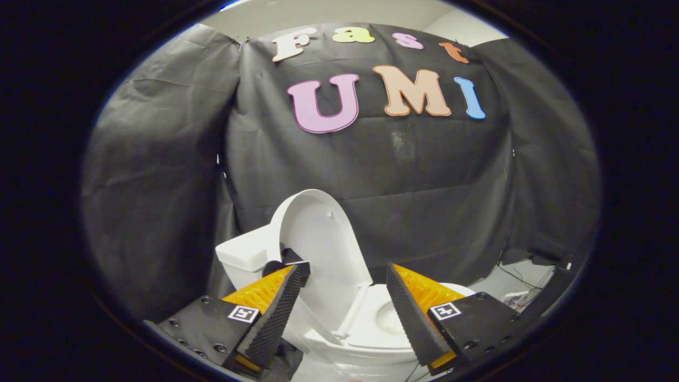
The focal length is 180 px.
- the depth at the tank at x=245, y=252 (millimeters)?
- 235 millimeters
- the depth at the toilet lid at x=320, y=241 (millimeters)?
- 412 millimeters
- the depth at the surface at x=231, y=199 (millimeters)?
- 670 millimeters
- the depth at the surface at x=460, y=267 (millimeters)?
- 697 millimeters
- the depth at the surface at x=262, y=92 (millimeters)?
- 645 millimeters
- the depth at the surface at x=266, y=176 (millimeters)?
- 686 millimeters
